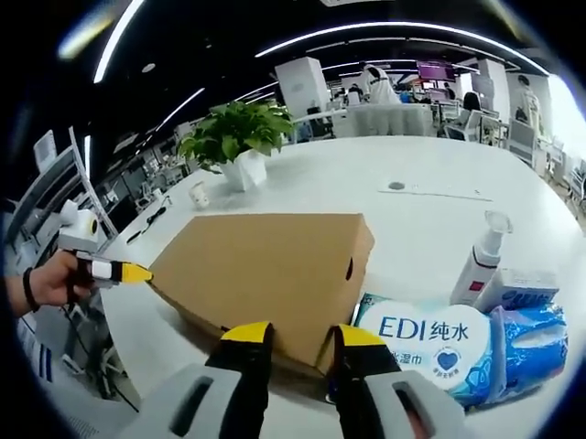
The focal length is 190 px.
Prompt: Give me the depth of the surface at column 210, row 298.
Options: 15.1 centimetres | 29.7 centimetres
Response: 15.1 centimetres

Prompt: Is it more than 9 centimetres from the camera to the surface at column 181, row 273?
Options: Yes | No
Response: Yes

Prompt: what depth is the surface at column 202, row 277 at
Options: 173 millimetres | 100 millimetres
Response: 173 millimetres

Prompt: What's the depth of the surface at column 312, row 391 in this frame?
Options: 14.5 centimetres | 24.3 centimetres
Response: 14.5 centimetres

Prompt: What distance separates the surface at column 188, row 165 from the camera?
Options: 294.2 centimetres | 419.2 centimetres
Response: 419.2 centimetres

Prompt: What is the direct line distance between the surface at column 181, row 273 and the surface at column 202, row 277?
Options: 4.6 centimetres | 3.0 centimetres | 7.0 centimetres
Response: 4.6 centimetres

